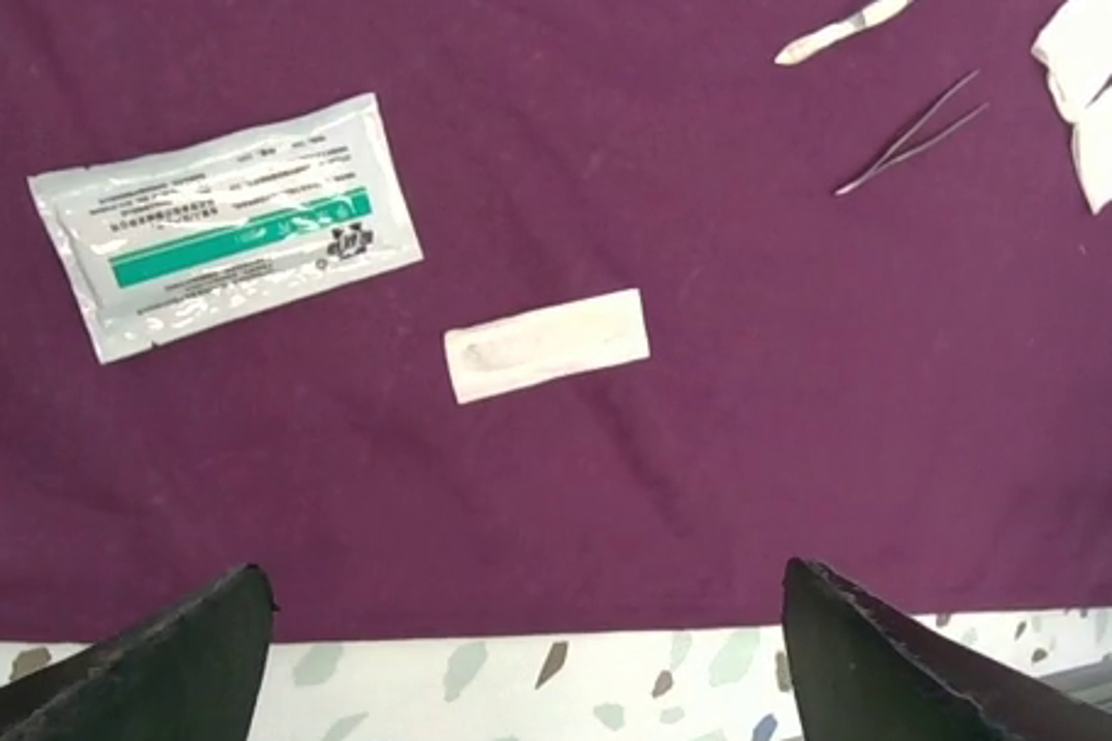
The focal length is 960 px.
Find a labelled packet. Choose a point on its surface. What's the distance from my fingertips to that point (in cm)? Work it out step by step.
Where the fingertips would meet: at (527, 571), depth ≈ 14.8 cm
Labelled packet: at (186, 240), depth ≈ 24.6 cm
Forward = object depth - fingertip depth = 24.6 - 14.8 = 9.8 cm
Right of the fingertips ≈ -9.4 cm
Down from the fingertips ≈ -6.9 cm
Distance = √(forward² + right² + down²) = √(9.8² + (-9.4)² + (-6.9)²) = 15.2 cm
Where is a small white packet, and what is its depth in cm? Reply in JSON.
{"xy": [1083, 45], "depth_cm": 44.3}
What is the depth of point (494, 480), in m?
0.306
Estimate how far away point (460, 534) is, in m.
0.301
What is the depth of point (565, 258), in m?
0.310
